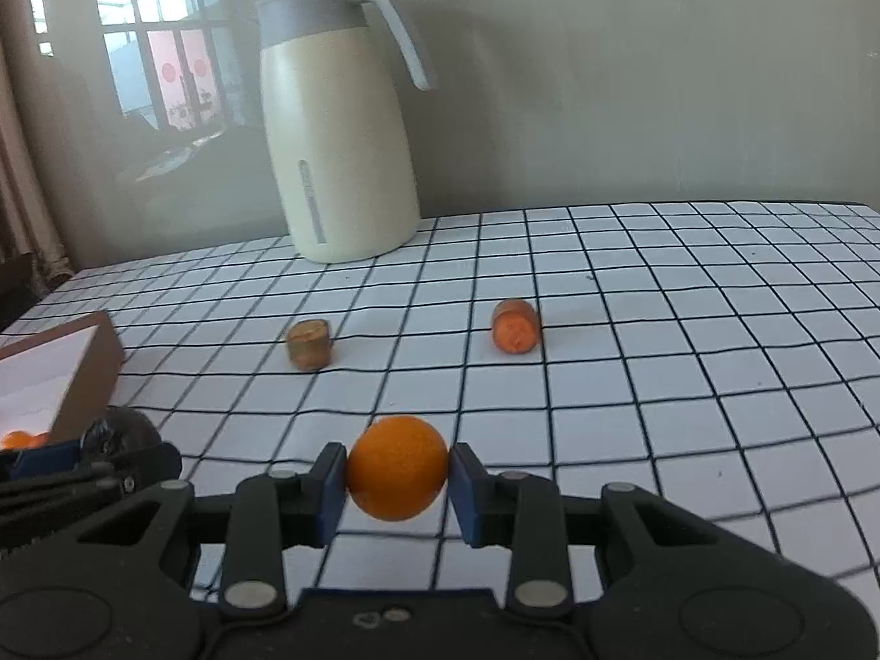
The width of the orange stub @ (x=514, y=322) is 2.8 cm.
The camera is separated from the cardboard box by 35.5 cm.
